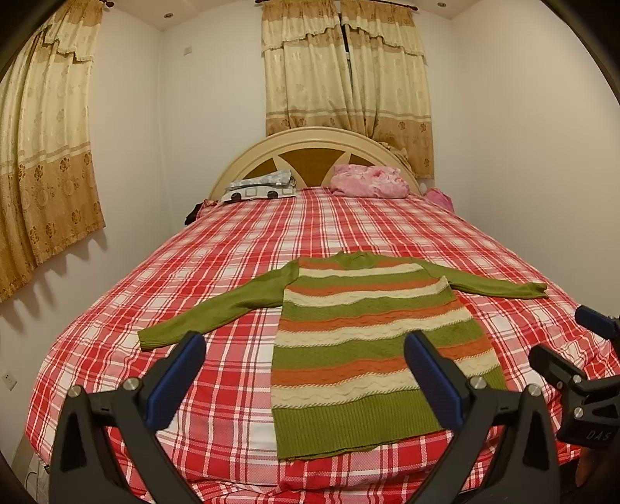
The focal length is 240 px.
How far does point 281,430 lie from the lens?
0.862ft

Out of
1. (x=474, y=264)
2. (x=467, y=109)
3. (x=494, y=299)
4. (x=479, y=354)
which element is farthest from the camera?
(x=467, y=109)

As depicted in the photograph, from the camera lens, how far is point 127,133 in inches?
52.55

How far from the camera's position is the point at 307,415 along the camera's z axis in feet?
0.924

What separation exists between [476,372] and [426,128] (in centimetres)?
216.7

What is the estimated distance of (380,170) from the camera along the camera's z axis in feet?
5.293

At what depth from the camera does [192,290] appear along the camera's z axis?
61.1 centimetres

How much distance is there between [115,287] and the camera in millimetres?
662

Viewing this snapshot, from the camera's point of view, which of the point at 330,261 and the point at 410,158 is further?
the point at 410,158

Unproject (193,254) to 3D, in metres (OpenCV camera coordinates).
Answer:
(-0.412, -0.038, 0.833)

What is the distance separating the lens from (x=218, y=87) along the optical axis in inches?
64.12

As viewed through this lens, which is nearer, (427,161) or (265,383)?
(265,383)

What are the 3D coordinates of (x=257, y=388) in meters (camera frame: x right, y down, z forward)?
(-0.071, 0.195, 0.331)

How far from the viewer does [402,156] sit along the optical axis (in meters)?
1.837

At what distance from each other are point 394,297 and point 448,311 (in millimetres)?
131

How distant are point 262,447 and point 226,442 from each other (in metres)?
0.054

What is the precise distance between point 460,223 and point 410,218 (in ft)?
0.914
